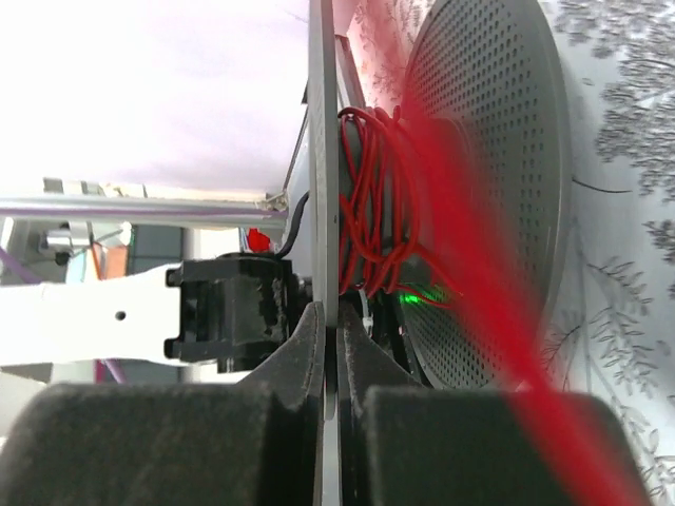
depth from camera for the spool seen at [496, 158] 6.8 inches.
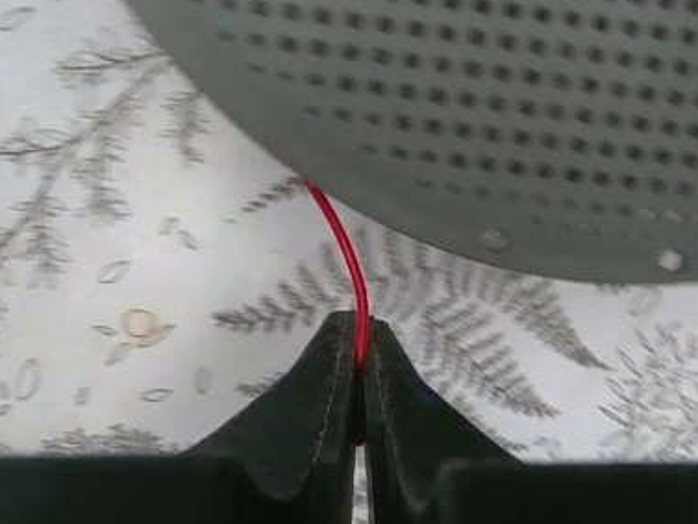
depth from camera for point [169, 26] 4.1 inches.
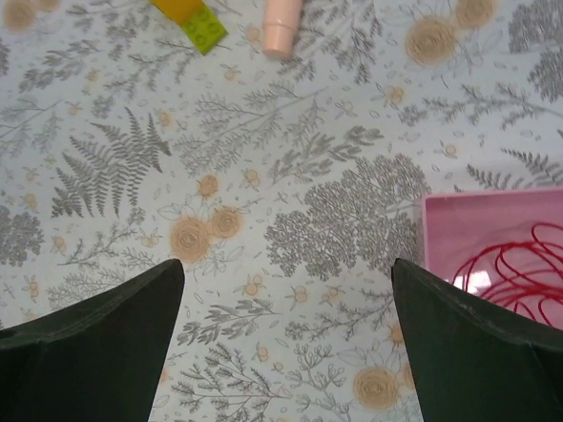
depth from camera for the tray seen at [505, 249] 11.5 inches.
